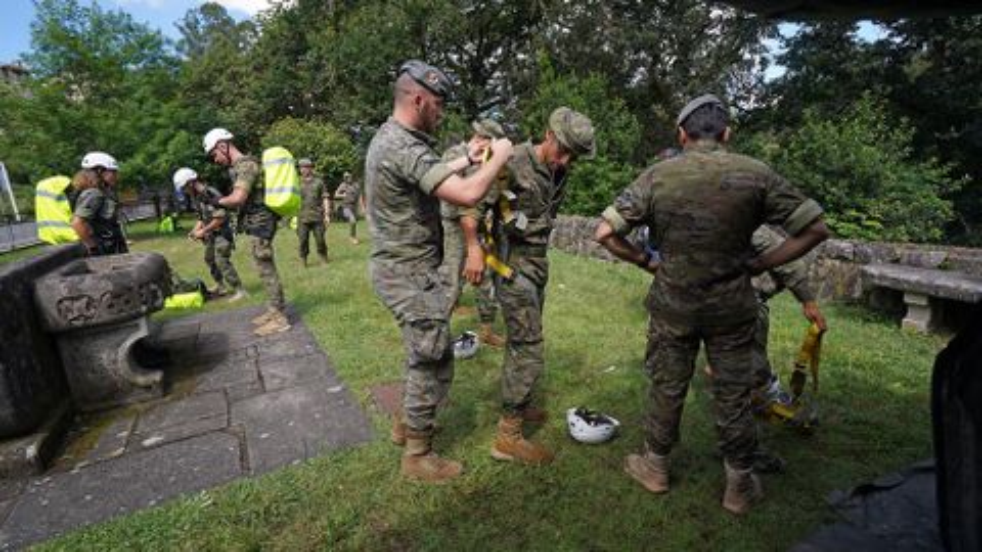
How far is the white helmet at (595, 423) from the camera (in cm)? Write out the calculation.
Opposite edges: (565, 414), (617, 432)
Physical span ≈ 35.0 cm
Span in the image = √((617 − 565)² + (432 − 414)²) = 55 px
Focal length ≈ 560 px
Depth = focal length × physical span ÷ span in the image = 560 × 35.0 ÷ 55 = 356.4 cm
